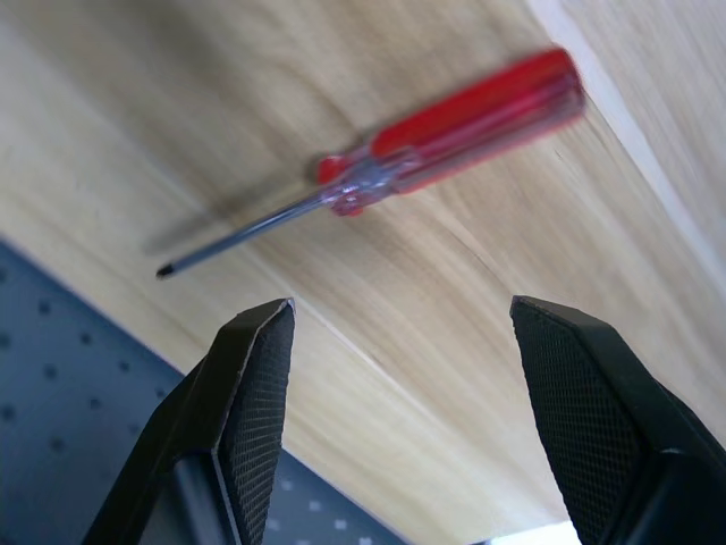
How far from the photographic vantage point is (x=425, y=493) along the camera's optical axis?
0.887 ft

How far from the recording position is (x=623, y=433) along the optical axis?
63mm

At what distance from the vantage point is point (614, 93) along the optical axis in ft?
0.427

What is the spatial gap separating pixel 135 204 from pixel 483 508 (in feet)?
0.824

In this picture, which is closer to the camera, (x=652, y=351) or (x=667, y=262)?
(x=667, y=262)

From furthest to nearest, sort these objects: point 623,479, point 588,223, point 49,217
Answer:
point 49,217
point 588,223
point 623,479

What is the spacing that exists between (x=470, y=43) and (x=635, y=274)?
100 mm

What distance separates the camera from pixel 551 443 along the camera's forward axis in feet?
0.278

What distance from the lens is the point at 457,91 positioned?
5.25 inches

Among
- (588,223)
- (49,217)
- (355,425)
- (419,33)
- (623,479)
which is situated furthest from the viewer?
(355,425)

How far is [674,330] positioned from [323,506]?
0.750 ft

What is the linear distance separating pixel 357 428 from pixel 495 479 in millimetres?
81

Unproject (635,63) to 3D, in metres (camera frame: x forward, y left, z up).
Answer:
(0.125, -0.077, 0.059)

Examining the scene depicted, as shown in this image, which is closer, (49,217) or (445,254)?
(445,254)

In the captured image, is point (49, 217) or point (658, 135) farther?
point (49, 217)

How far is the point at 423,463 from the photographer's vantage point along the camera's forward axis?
25.4cm

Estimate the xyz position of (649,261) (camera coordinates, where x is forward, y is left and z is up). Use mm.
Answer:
(157, -102, 4)

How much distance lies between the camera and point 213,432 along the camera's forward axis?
60mm

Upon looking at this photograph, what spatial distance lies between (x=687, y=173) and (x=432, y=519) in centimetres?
24.8

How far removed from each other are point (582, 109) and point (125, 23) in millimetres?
146

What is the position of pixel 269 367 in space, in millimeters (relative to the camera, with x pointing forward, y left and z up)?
(82, 17, -17)

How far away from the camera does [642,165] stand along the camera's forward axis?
0.139m

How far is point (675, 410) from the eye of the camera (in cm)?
6.2
